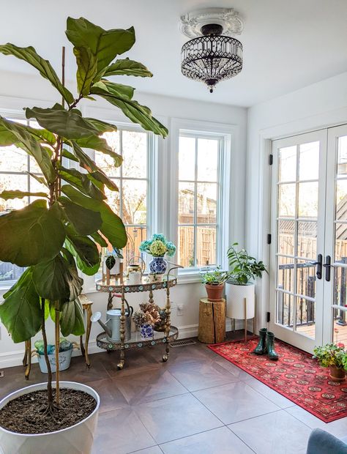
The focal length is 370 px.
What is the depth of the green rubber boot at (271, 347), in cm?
358.6
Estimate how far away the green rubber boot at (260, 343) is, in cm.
366.6
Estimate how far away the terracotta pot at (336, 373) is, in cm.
305.5
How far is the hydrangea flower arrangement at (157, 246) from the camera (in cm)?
361.9
